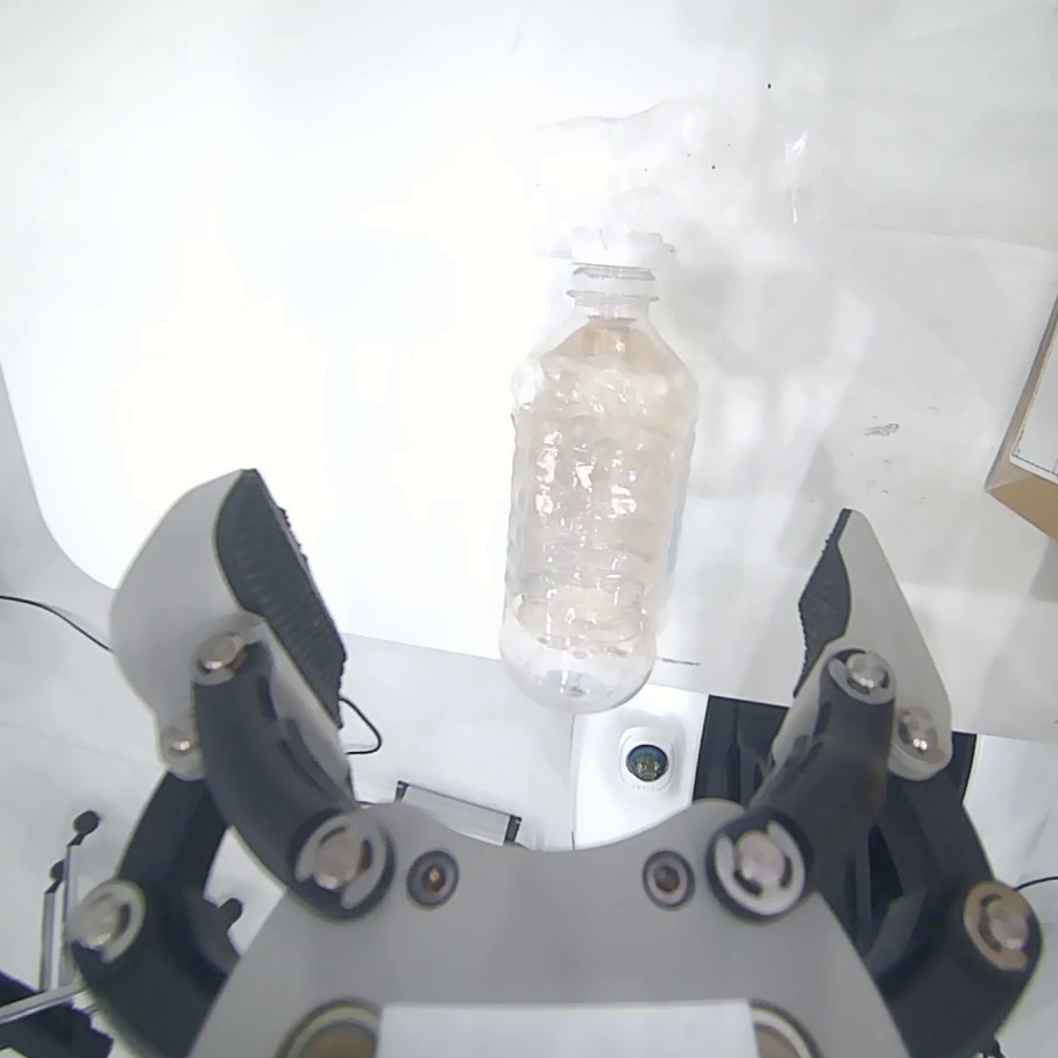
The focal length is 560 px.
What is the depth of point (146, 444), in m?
0.28
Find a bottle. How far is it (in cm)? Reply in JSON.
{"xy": [606, 406], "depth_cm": 18.1}
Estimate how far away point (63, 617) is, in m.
1.21
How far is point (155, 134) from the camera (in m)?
0.22
